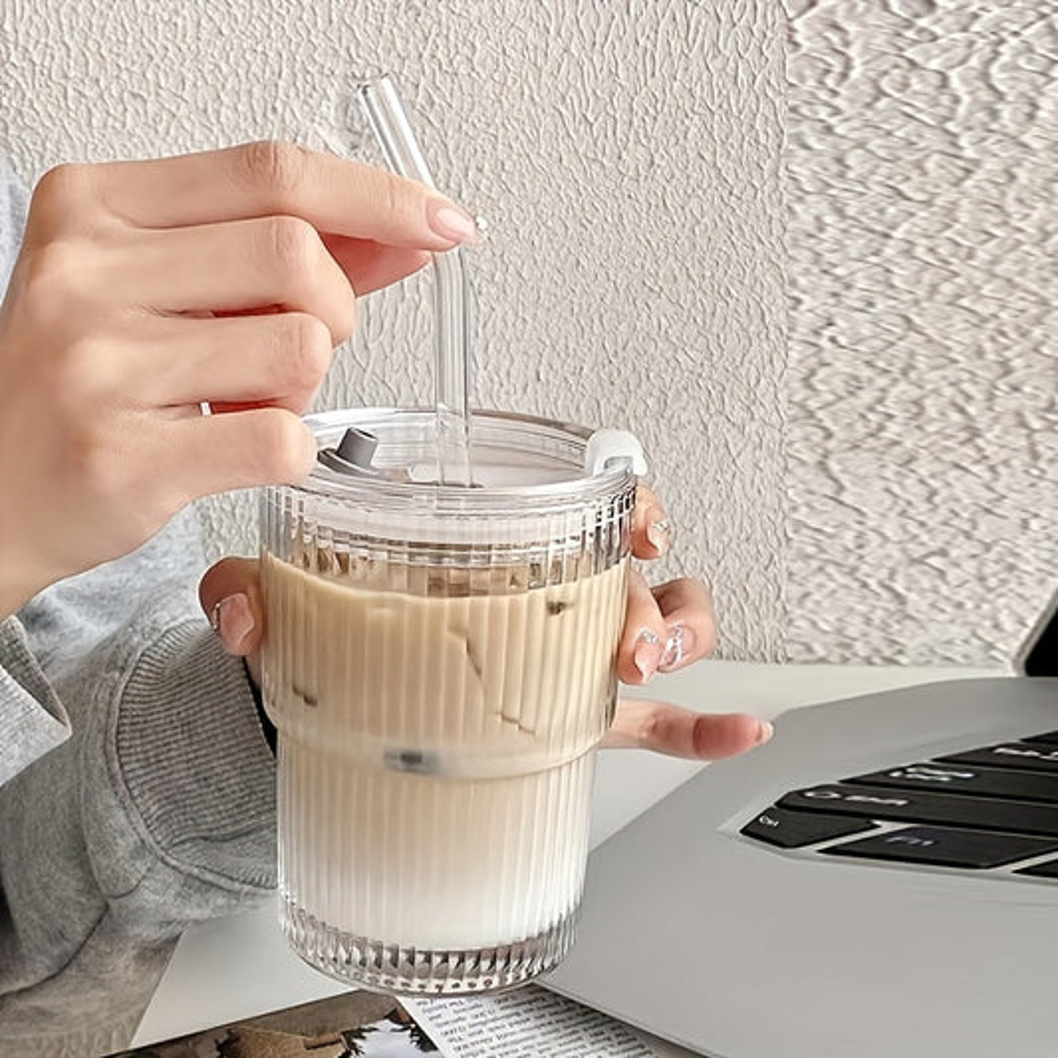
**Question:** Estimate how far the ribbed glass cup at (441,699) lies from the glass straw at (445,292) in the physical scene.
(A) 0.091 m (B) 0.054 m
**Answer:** A

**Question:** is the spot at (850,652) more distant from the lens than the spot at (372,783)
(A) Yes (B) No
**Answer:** A

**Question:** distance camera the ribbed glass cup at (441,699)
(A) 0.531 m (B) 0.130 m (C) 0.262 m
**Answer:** A

